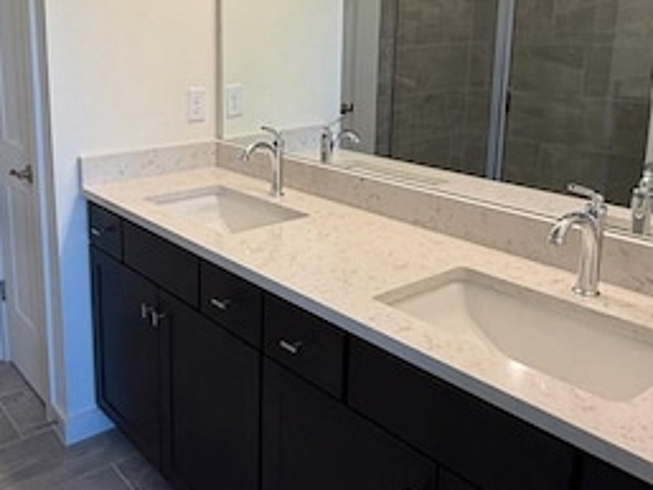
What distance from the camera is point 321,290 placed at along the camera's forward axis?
1430 millimetres

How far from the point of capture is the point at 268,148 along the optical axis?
2226 millimetres

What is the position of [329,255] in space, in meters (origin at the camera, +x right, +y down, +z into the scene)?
(-0.01, 0.01, 1.65)

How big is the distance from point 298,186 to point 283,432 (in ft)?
2.96

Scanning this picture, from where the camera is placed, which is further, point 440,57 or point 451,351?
point 440,57

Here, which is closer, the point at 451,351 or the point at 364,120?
the point at 451,351

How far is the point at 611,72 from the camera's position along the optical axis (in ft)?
5.20

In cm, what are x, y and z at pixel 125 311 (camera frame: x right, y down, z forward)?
(-66, 21, 208)

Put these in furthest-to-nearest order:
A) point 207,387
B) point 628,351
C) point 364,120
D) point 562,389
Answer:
point 364,120 → point 207,387 → point 628,351 → point 562,389

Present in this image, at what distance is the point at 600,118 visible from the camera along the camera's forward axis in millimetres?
1629

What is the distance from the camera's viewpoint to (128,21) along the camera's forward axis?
2.06m

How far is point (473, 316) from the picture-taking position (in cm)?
162

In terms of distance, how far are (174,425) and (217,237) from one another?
2.06ft

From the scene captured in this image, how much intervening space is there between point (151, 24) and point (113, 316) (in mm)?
1005

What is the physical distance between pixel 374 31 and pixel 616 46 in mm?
719

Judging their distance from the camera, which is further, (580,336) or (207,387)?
(207,387)

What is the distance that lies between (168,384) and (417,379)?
3.13ft

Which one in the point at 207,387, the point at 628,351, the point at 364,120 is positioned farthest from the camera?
the point at 364,120

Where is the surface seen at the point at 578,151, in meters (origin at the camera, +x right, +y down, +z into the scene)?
(0.55, -0.23, 1.67)

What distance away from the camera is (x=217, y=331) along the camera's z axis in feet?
5.63

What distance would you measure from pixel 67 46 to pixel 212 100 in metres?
0.62

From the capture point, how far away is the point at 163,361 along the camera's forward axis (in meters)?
1.96

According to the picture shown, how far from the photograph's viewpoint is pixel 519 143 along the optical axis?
178 cm
